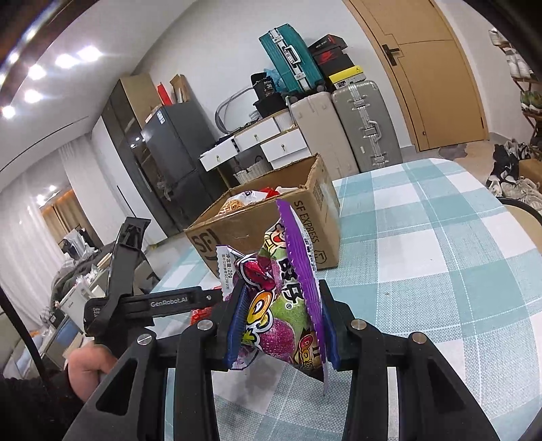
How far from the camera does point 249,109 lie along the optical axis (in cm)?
217.0

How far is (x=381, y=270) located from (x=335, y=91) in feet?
5.56

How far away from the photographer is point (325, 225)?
25.0 centimetres

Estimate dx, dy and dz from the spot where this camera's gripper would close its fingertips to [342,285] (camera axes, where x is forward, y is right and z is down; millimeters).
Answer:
(116, 76, 26)

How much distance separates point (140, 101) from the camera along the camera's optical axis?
2127 millimetres

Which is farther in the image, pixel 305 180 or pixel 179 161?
pixel 179 161

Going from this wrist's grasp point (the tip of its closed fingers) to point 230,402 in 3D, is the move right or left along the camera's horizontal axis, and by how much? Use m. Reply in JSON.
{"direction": "left", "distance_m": 0.053}

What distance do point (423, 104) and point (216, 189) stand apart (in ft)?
8.51

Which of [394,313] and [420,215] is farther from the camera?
[420,215]

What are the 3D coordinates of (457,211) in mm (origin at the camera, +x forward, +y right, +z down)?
(233, 273, -36)

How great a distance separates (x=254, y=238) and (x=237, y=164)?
85.11 inches

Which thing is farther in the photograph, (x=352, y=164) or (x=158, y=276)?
(x=158, y=276)

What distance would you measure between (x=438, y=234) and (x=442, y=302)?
0.370 feet

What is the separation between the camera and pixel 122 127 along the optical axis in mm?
2306

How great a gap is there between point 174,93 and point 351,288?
332.4 cm

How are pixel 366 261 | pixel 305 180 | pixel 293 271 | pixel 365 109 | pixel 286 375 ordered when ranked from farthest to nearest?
pixel 365 109 > pixel 305 180 > pixel 366 261 > pixel 286 375 > pixel 293 271

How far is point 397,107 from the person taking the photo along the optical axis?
1.61m

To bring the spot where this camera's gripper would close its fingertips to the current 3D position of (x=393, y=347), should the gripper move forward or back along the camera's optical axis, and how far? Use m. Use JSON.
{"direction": "back", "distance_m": 0.064}

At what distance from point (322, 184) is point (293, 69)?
170.7 cm

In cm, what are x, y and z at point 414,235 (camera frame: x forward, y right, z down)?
(25.0, 18.8, 0.1)

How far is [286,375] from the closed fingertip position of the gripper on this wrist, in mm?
111

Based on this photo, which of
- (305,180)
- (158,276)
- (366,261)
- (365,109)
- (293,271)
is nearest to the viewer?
(293,271)

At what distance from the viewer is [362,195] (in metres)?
0.42

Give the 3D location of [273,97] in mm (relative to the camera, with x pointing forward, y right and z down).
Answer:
(1610, -65, -1255)

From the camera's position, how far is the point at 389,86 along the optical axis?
1.51 meters

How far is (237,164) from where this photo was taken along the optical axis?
7.360 ft

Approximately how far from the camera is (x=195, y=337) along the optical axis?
6.8cm
